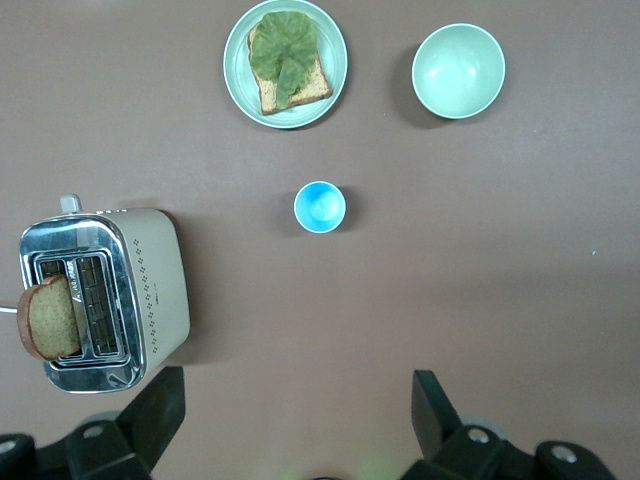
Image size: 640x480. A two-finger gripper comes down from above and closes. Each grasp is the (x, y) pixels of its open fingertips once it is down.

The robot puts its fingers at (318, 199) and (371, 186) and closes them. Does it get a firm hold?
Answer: No

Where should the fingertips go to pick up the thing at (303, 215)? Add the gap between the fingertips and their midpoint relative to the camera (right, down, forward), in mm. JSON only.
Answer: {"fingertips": [[292, 204], [344, 190]], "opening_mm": 90, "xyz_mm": [-7, -78, 645]}

